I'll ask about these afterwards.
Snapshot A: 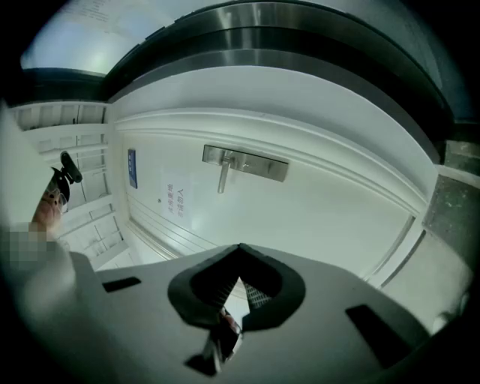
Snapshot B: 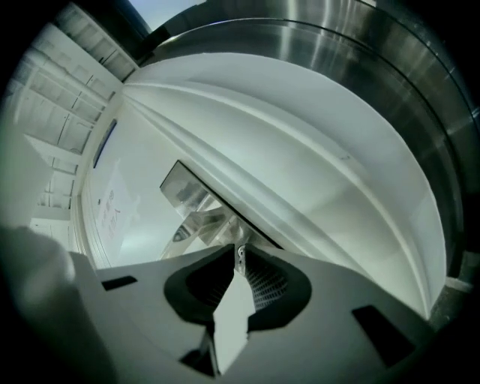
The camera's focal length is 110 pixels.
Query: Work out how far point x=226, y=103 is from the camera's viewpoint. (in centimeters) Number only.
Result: 14.3
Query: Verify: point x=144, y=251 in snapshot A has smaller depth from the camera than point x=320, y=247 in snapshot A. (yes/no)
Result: no
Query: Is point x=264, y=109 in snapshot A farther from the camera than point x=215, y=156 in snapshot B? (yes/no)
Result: yes
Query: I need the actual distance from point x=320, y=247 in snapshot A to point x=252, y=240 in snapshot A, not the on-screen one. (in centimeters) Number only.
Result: 32.1
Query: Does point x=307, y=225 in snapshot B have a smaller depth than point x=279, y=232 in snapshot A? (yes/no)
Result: yes
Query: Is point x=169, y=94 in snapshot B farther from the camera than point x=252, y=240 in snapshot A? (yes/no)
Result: no
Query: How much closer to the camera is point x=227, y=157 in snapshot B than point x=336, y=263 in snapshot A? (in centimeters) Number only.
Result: 27.1
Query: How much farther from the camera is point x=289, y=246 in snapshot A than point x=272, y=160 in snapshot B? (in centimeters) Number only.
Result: 33.5
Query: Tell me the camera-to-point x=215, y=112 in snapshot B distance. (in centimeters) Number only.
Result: 14.7
